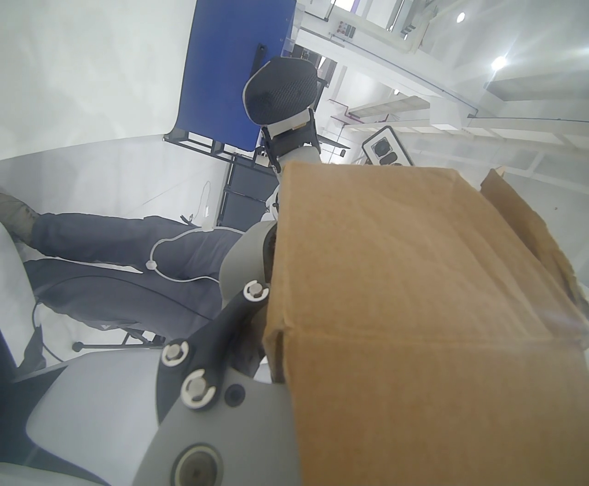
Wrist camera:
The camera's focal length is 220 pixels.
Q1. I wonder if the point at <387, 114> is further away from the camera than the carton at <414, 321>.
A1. yes

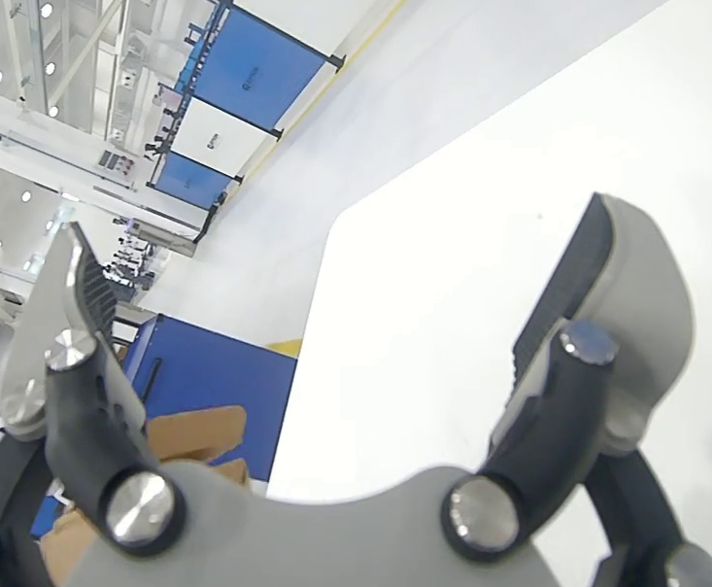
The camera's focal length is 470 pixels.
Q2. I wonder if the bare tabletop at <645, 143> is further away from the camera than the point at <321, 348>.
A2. no

